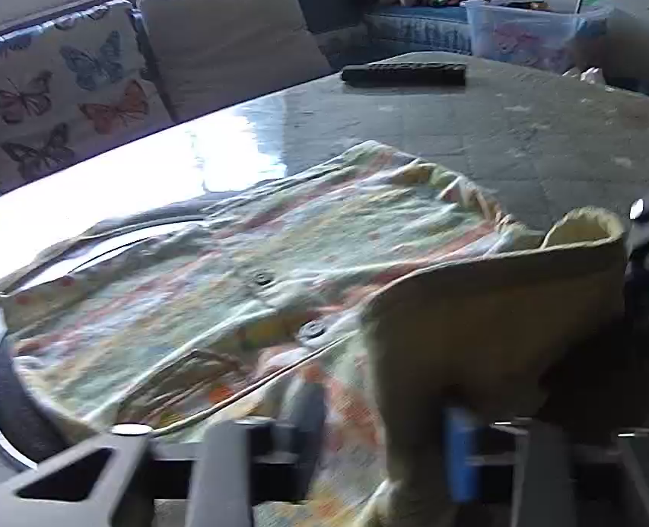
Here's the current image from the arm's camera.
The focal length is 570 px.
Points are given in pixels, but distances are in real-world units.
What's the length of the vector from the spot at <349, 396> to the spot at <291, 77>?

About 183.2 centimeters, straight-line.

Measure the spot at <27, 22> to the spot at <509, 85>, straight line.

Best guess: 203.4 centimeters.

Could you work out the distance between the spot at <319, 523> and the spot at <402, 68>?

~61.4 centimeters

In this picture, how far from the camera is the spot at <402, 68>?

Close to 68.7 centimeters.

